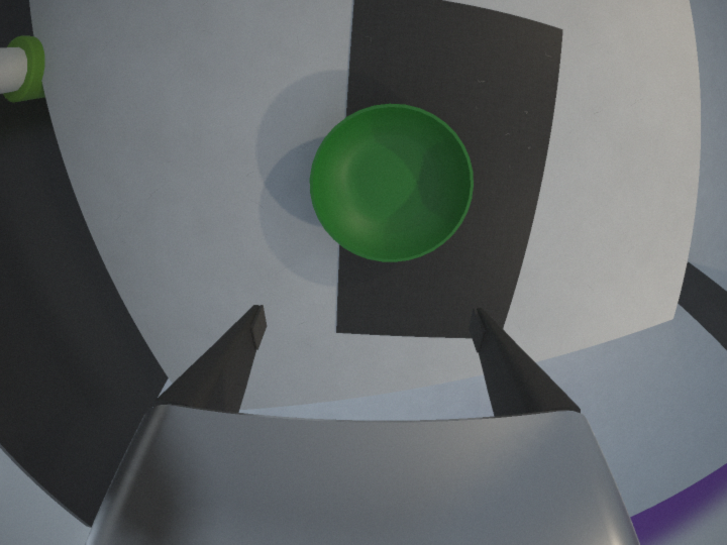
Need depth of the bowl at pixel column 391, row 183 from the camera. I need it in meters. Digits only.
0.357
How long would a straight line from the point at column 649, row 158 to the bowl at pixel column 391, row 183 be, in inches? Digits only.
13.1
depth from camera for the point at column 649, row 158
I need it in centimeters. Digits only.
33.5
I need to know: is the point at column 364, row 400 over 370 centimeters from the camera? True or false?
False
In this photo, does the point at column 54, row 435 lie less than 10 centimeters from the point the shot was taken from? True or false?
False
